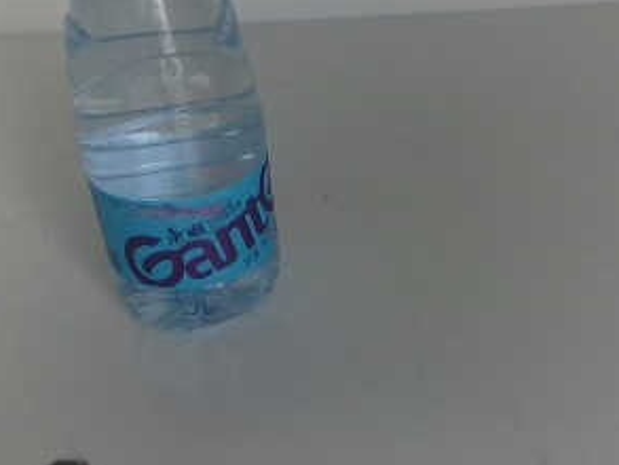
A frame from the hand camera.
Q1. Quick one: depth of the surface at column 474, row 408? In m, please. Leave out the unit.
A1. 0.317

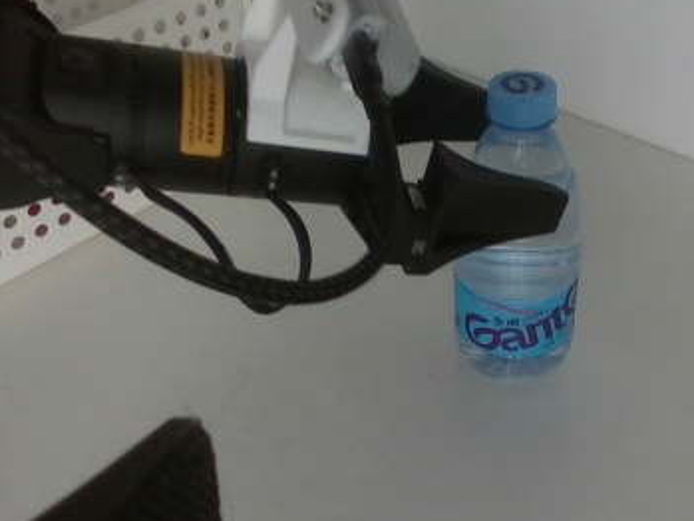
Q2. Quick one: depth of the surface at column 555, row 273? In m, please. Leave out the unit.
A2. 0.441

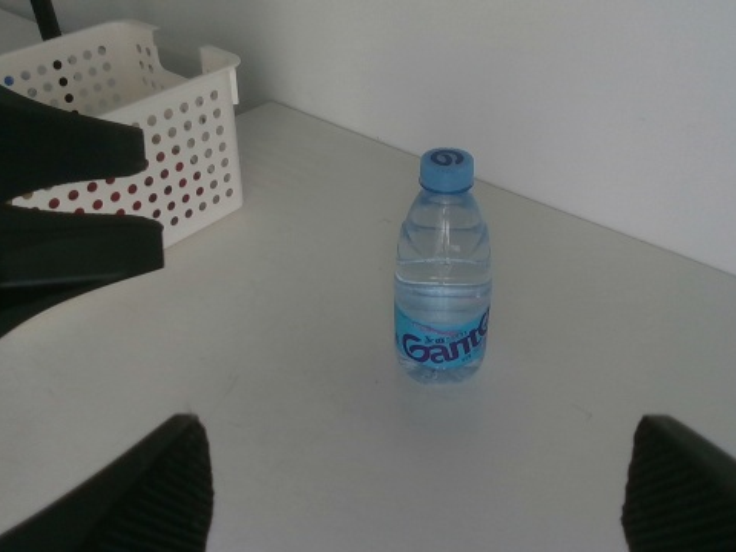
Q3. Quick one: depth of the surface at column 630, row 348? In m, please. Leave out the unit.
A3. 0.511

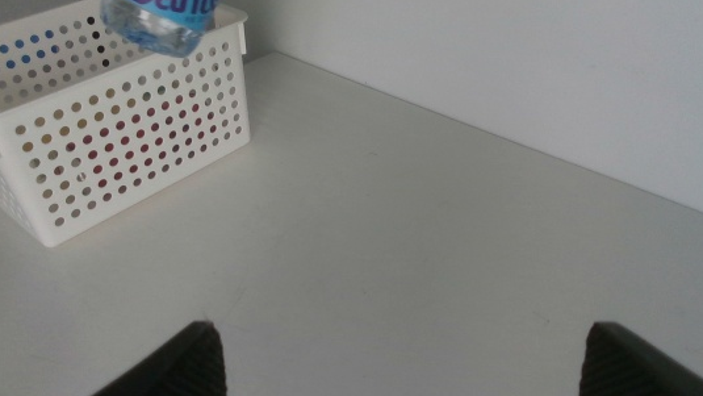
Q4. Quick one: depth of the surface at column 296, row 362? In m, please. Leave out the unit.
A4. 0.434

